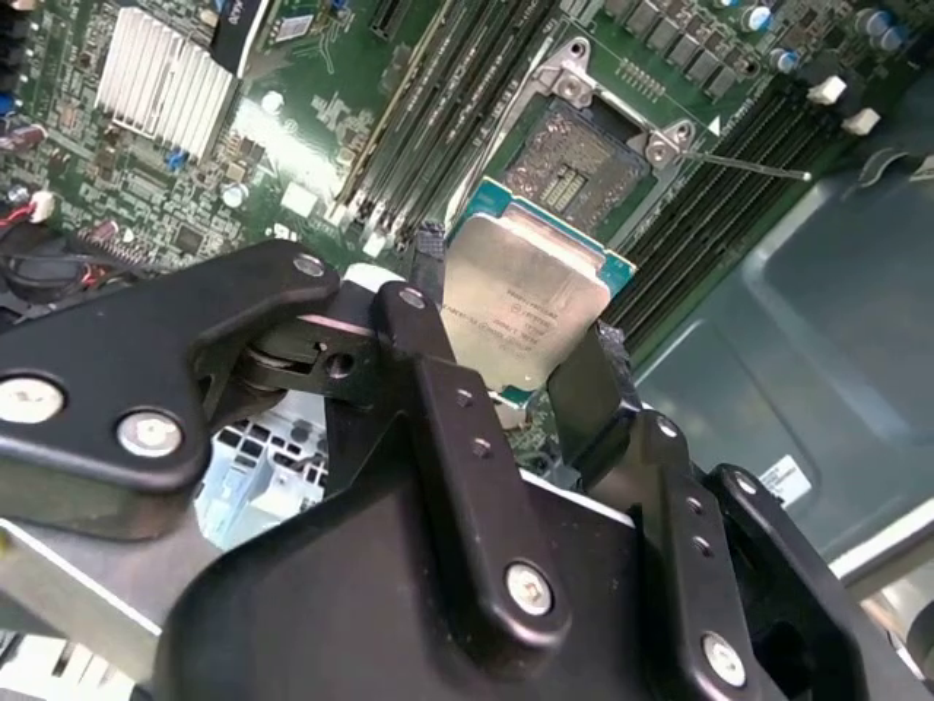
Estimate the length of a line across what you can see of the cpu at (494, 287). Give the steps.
Real size ≈ 4.1 cm
Opposite edges: (444, 255), (578, 340)
Size in the image = √((578 - 444)² + (340 - 255)²) = 159 px
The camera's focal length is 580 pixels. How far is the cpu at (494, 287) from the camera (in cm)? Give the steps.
Depth = focal length · real size / size in the image = 580 · 4.1 / 159 = 15.0 cm
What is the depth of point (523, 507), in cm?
7.2
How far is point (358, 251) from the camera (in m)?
0.270
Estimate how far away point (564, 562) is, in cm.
7.7
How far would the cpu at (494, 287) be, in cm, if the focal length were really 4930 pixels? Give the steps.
Depth = focal length · real size / size in the image = 4930 · 4.1 / 159 = 127.1 cm
